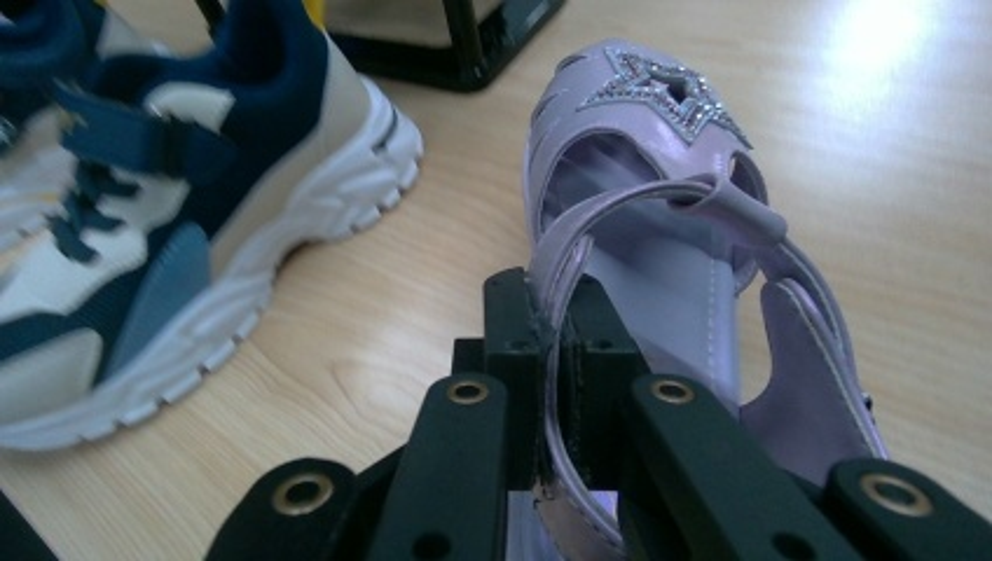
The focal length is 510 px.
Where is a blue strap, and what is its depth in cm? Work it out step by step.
Pixel: (136, 141)
Edges: (133, 168), (149, 112)
Size in the image = sqrt((149 - 133)^2 + (168 - 112)^2) = 58 px
Physical size ≈ 1.9 cm
Distance from the camera = focal length * physical size / size in the image = 510 * 1.9 / 58 = 16.7 cm
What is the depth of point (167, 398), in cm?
20.4
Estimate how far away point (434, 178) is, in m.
0.270
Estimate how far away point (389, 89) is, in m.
0.332
